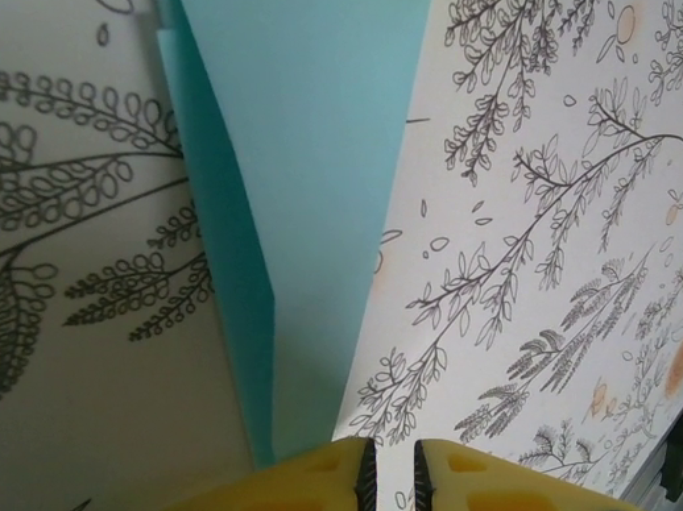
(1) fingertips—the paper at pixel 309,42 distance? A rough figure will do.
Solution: Roughly 7 cm.
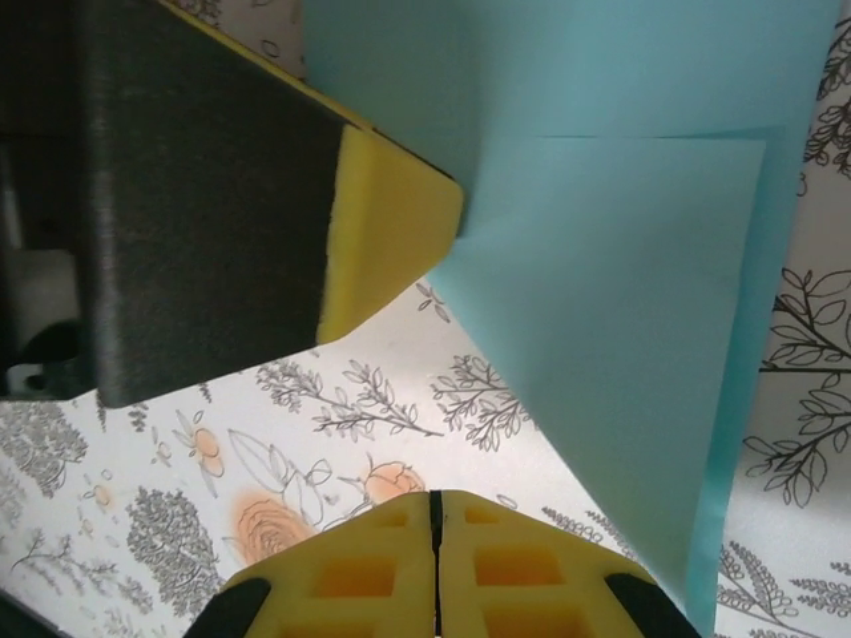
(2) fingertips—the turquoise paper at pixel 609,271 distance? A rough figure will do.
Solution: Roughly 6 cm.
